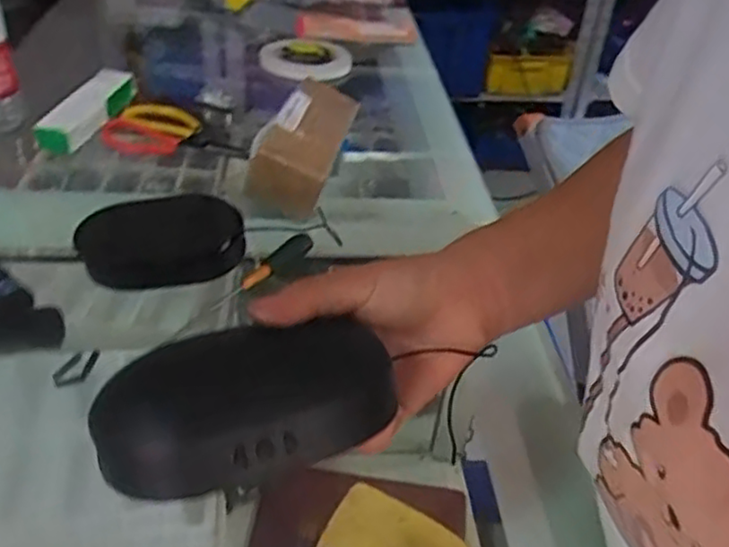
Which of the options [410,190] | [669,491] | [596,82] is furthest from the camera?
[596,82]

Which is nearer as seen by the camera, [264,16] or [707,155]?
[707,155]

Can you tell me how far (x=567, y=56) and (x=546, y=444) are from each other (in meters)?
1.979

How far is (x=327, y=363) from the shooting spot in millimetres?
273

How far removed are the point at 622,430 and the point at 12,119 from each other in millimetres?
656

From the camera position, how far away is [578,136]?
0.800 metres

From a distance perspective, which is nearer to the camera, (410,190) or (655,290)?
(655,290)

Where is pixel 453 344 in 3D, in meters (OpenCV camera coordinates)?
(0.041, 0.033, 0.316)

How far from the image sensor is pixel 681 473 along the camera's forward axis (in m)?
0.234

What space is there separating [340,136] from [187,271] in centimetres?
22.6

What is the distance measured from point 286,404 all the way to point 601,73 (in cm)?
238.1

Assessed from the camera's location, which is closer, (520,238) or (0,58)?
(520,238)

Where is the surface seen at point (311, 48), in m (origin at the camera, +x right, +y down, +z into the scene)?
(-0.070, -0.298, 0.911)

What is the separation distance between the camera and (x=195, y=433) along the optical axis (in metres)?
0.242

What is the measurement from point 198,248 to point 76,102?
0.987 feet

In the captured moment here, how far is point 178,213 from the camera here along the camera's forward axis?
19.93 inches

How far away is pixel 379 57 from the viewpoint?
3.030ft

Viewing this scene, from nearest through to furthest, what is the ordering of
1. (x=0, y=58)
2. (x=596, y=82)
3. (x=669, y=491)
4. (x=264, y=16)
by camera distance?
(x=669, y=491) → (x=0, y=58) → (x=264, y=16) → (x=596, y=82)

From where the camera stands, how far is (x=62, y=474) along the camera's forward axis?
1.700 ft

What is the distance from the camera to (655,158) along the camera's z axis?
273mm

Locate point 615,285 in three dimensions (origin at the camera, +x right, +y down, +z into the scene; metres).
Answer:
(0.102, 0.005, 0.278)

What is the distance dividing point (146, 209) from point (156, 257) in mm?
58

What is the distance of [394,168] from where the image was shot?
2.777ft
